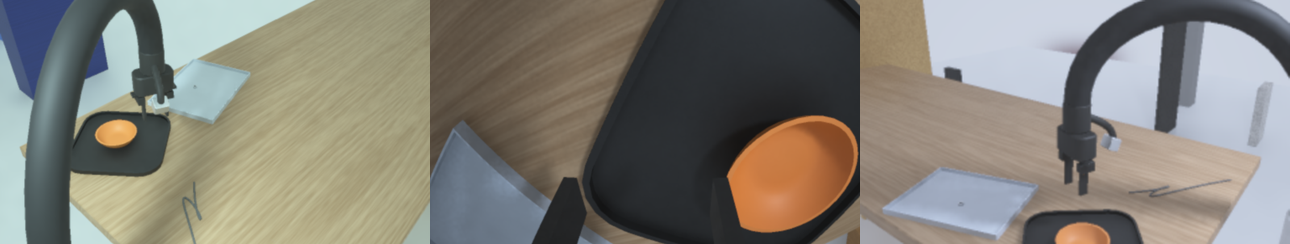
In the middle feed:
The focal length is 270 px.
Input: In terms of distance from the camera, does the tray at (498, 220) exceed the point at (563, 143)? True or false?
Output: True
Input: How far back from the lens is the bowl at (792, 172)?
Output: 0.154 metres
Input: I want to know how far the point at (539, 98) is from the camera.
Output: 0.149 metres
Input: The point at (546, 156) closer than the point at (533, 46)? True or false?
Output: False
Input: The point at (726, 170) is less than 0.07 metres from camera, true? True or false?
Output: False
